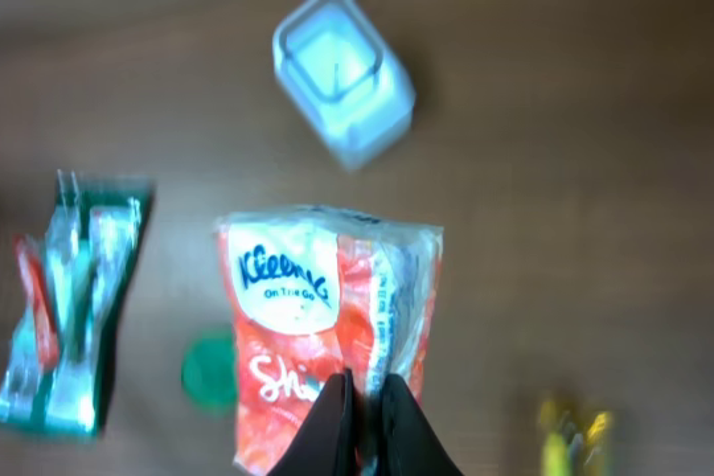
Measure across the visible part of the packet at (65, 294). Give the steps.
Real span ≈ 29.6 cm
Opposite edges: (36, 431), (91, 179)
Apparent span = √((91 - 36)² + (431 - 179)²) = 258 px
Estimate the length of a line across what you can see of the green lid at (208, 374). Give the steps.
Real span ≈ 7.5 cm
Opposite edges: (206, 336), (211, 410)
Apparent span = √((211 - 206)² + (410 - 336)²) = 74 px
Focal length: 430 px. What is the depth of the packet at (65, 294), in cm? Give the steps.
Depth = focal length · real span / apparent span = 430 · 29.6 / 258 = 49.3 cm
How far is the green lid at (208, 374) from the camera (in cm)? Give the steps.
Depth = focal length · real span / apparent span = 430 · 7.5 / 74 = 43.6 cm
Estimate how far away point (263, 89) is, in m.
0.504
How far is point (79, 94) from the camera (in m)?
0.580
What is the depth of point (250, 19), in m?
0.531
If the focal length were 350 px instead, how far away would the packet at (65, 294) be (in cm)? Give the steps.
Depth = focal length · real span / apparent span = 350 · 29.6 / 258 = 40.2 cm
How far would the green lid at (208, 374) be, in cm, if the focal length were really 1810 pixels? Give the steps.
Depth = focal length · real span / apparent span = 1810 · 7.5 / 74 = 183.4 cm
